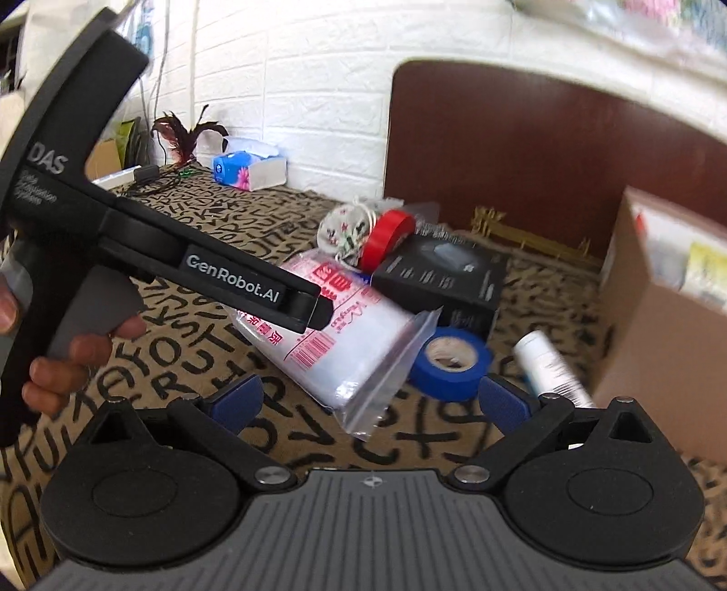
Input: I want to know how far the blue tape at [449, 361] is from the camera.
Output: 0.223 m
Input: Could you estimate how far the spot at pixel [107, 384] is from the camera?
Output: 0.189 m
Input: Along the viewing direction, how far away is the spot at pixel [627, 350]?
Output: 0.157 m
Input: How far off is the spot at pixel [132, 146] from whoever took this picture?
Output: 0.940 m
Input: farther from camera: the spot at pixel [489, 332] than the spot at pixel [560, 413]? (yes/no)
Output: yes
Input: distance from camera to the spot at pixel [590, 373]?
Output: 0.222 m
